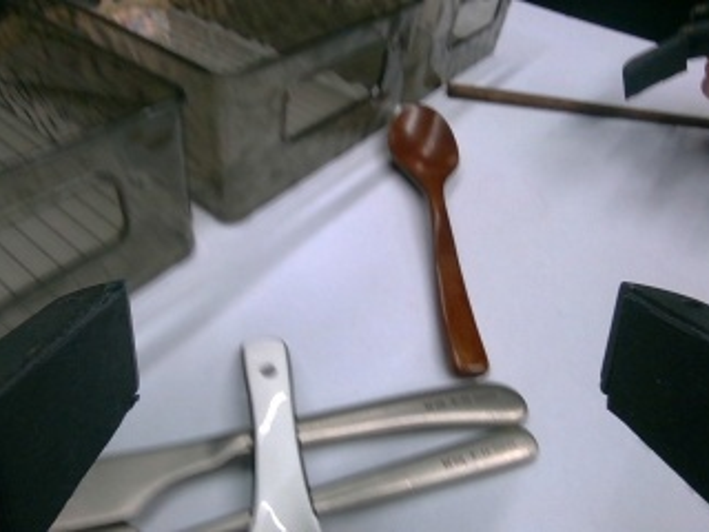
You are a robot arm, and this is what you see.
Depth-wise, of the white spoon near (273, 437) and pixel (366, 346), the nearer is the white spoon near (273, 437).
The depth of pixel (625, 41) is 48.3 cm.
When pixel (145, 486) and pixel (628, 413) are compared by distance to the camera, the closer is pixel (628, 413).
